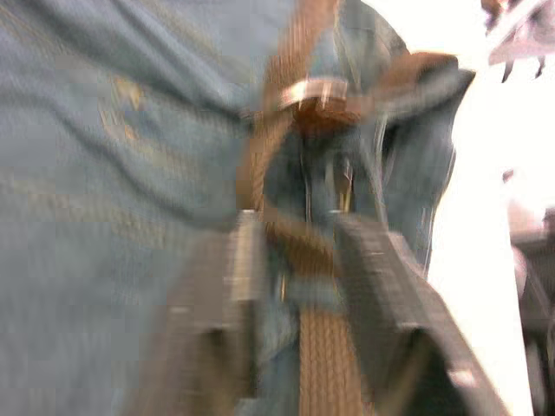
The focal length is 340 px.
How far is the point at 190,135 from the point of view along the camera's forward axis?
0.644ft

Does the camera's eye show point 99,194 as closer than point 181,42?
Yes

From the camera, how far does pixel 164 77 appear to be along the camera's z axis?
0.665 ft

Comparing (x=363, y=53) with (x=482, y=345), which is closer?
(x=482, y=345)

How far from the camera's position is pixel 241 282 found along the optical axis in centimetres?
6.6

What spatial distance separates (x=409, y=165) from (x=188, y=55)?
6.20 inches

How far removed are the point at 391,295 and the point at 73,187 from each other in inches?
6.32

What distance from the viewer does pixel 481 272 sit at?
0.229 m

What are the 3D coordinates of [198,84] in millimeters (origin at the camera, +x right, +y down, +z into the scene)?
(-47, -74, 208)

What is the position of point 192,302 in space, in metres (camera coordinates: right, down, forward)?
(-0.015, 0.018, 0.063)

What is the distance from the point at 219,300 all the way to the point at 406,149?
0.189 metres

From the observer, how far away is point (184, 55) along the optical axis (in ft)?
0.715

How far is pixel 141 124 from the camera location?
0.190 meters

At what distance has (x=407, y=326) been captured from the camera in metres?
0.060

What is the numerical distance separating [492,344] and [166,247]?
0.660 ft

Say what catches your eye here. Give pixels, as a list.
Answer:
- braided belt (326, 364)

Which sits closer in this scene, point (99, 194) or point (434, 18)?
point (99, 194)

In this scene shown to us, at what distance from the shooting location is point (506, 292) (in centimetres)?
22.8
